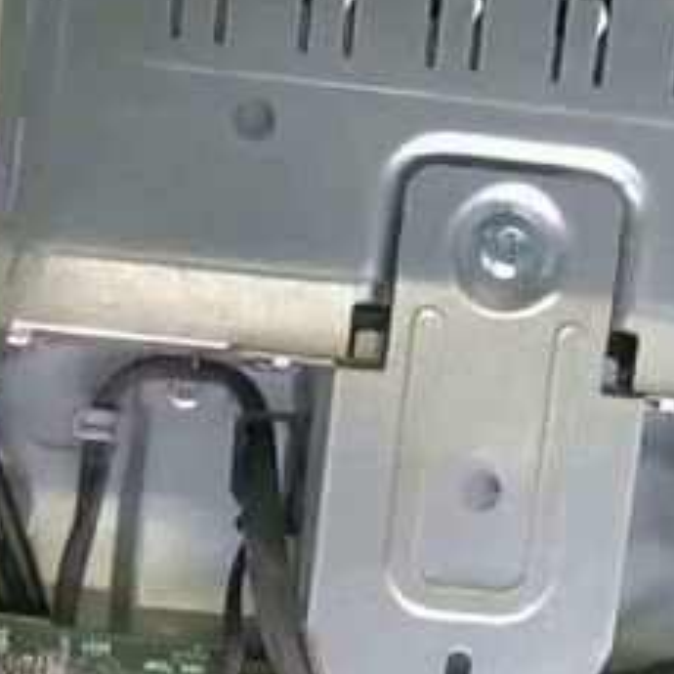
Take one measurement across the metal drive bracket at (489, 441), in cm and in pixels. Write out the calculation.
Real size ≈ 4.9 cm
Edge pixels: (324, 425), (636, 456)
Size in the image = √((636 − 324)² + (456 − 425)²) = 314 px
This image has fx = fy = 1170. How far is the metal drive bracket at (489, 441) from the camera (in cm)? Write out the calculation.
Depth = focal length × real size / size in the image = 1170 × 4.9 / 314 = 18.3 cm
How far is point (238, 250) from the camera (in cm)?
17.6
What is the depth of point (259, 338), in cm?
17.8
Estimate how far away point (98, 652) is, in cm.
26.5
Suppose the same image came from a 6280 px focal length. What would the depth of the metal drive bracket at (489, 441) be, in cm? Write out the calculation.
Depth = focal length × real size / size in the image = 6280 × 4.9 / 314 = 98.0 cm
